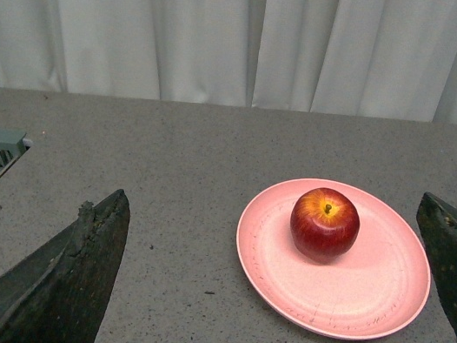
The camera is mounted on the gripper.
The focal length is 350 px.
1. If the gripper fingers can only open to 2 inches, is the glossy dark-red apple narrow enough to fit between them?
no
2. i want the glossy dark-red apple at <324, 217> where the salmon-pink plate at <365, 295> is. how far left/right, up/down and forward/back in camera terms? [inches] Positive means right and up and forward.
[1.7, -3.4, -0.3]
